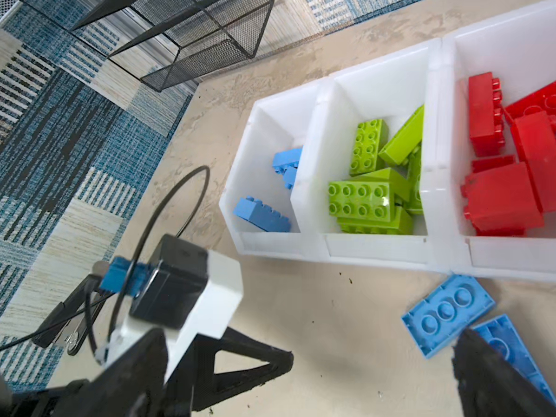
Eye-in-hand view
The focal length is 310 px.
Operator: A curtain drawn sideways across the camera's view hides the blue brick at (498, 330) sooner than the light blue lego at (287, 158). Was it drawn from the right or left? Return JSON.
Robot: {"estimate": "right"}
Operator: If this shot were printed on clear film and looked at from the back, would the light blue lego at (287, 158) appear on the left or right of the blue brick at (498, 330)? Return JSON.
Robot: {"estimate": "right"}
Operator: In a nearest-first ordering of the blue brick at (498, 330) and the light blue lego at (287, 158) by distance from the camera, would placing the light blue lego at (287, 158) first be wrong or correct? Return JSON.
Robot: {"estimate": "wrong"}
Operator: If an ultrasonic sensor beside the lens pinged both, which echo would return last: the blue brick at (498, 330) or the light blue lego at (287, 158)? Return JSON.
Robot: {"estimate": "the light blue lego"}
